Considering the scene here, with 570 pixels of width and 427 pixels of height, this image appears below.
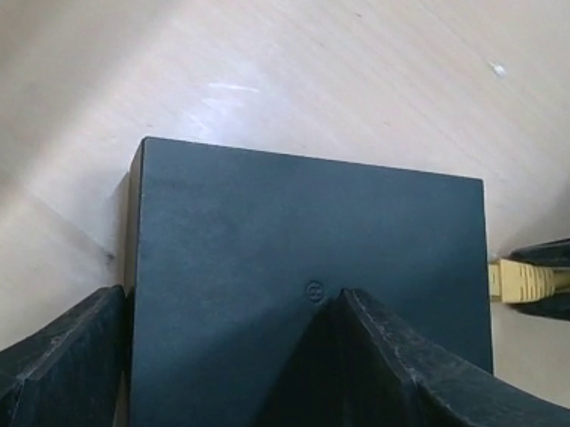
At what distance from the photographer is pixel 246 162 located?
14.9cm

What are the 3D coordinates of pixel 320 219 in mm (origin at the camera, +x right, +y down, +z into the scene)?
(9, 2, 152)

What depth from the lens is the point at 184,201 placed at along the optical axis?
0.461 ft

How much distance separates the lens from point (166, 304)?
13.2 centimetres

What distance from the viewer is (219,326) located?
0.442 feet

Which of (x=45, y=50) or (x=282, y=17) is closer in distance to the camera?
(x=45, y=50)

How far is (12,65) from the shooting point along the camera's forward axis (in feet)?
0.51

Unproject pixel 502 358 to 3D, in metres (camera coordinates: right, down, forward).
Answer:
(0.070, 0.047, 0.192)

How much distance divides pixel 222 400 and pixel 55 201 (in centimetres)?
6.9

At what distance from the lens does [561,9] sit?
232 millimetres

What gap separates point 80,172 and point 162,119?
28 mm

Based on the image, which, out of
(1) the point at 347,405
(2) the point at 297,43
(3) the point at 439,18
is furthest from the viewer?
(3) the point at 439,18

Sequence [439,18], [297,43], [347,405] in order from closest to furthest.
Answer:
[347,405]
[297,43]
[439,18]

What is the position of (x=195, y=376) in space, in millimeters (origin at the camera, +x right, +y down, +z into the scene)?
(-20, 36, 130)

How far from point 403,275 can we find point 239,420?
5.8 centimetres

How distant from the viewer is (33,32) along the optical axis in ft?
0.53

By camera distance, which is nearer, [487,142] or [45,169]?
[45,169]

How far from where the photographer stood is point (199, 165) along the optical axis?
0.472 feet

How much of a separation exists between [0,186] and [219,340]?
7.1 centimetres

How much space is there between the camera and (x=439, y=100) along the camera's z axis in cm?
20.4

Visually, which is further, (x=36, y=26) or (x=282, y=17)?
(x=282, y=17)

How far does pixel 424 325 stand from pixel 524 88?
0.353ft

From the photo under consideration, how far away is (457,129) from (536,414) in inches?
5.78
